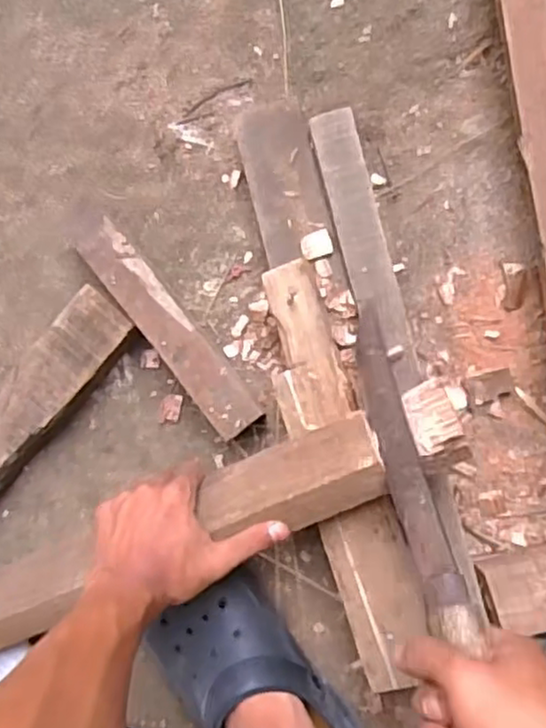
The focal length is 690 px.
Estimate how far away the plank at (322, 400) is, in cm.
56.9
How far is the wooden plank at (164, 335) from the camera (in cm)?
60.2
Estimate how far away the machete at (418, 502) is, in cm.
44.9
